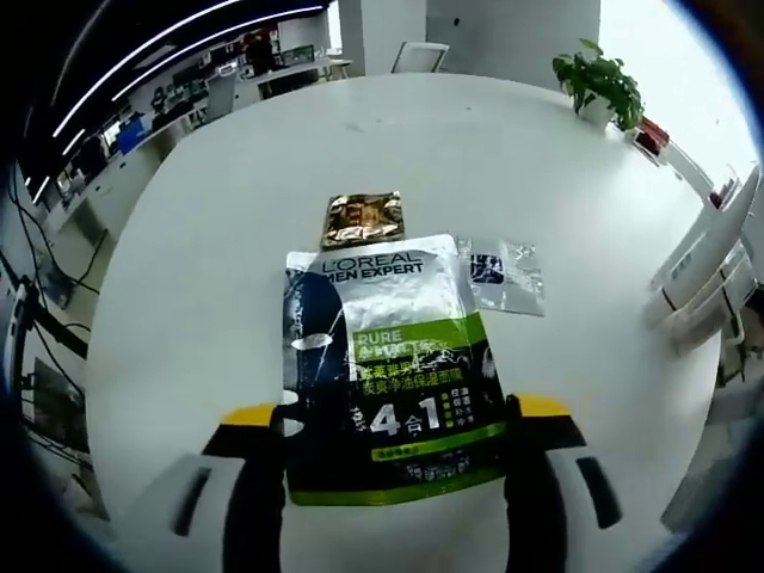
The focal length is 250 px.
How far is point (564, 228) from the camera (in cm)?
19.2
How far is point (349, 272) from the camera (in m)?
0.165
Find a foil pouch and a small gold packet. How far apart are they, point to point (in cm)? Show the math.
Foil pouch: pixel (390, 370), depth: about 12.8 cm
Small gold packet: pixel (359, 220), depth: about 19.7 cm
Difference in the image plane: about 10.0 cm
Depth difference = 19.7 - 12.8 = 6.9 cm
Straight-line distance = sqrt(difference in the image plane^2 + depth difference^2) = sqrt(10.0^2 + 6.9^2) = 12.1 cm
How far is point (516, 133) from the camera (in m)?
0.331
